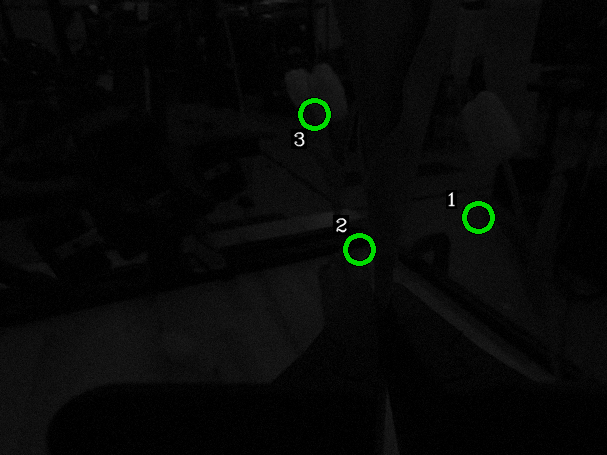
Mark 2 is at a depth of 73.9 cm.
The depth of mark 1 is 300.0 cm.
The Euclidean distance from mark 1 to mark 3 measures 296.2 cm.
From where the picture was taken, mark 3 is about 34.7 cm away.
